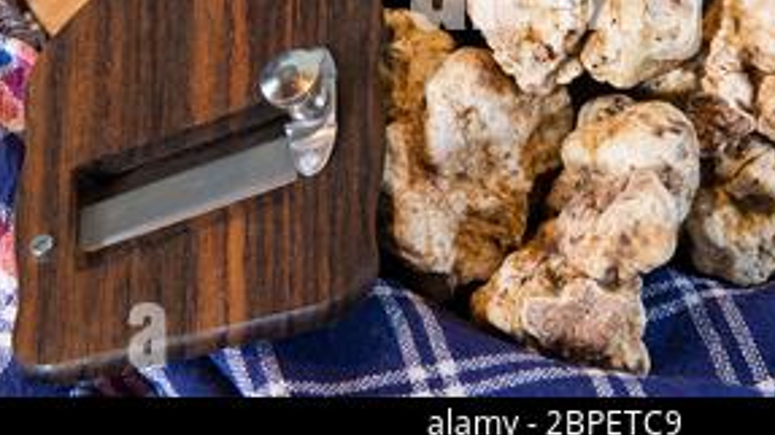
Question: depth from camera for the white truffle at pixel (463, 160)
Answer: 0.630 meters

Question: Estimate the distance from the camera to the pile of white truffle at pixel (684, 74).
Answer: 0.635 meters

Question: Say how far the surface at (581, 190) is from the pile of white truffle at pixel (684, 74).
Answer: 0.042 meters

Question: The surface at (760, 309) from the white truffle at pixel (463, 160), distance?
Answer: 0.085 meters

Question: Please tell me the depth of the surface at (760, 309) as seen from the camera.
Answer: 0.637 meters

